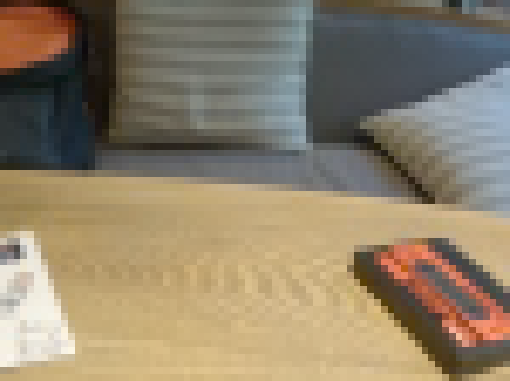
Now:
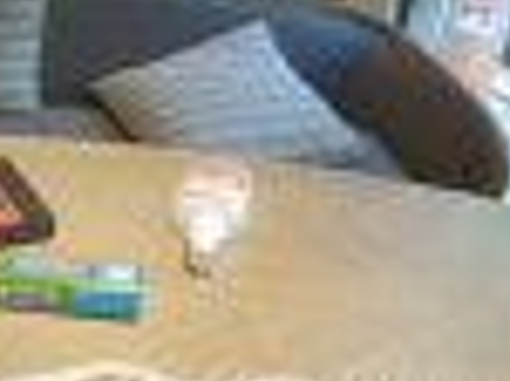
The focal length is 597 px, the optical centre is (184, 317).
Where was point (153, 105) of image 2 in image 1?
[439, 151]
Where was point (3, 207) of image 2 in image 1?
[491, 311]
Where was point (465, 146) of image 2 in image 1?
out of view
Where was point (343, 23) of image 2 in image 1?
out of view
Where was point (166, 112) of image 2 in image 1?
[455, 159]
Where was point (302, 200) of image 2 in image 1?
out of view
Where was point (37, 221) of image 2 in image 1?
out of view
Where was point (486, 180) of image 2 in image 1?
out of view
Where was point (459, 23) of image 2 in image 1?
out of view
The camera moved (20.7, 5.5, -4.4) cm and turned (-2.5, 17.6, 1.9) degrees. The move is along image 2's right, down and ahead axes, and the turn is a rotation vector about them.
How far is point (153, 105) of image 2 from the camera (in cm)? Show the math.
In image 1: (439, 151)
Lens distortion: too large to triangulate
Depth ≈ 118.1 cm
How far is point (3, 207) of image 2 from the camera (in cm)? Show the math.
In image 1: (491, 311)
Lens distortion: too large to triangulate
Depth ≈ 40.6 cm
